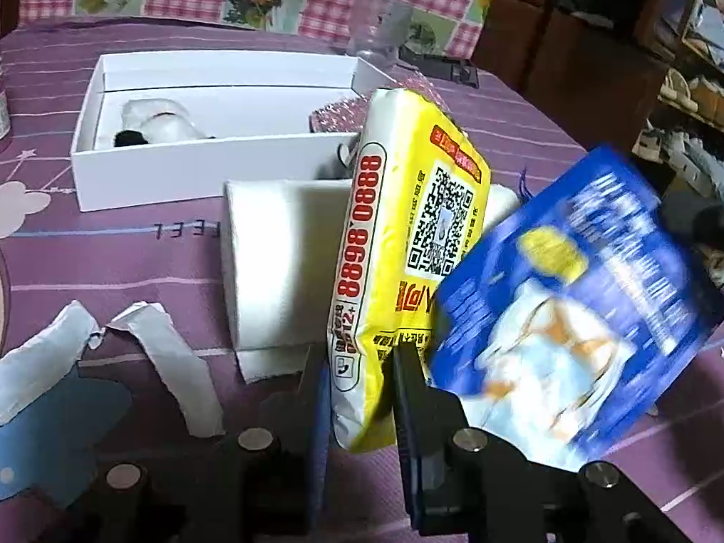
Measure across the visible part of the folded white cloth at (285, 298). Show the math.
Physical size ≈ 7.5 cm
Opposite edges: (285, 180), (285, 374)
Apparent size = 374 - 180 = 194 px
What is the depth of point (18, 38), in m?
0.460
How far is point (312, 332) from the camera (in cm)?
15.4
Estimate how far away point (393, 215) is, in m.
0.110
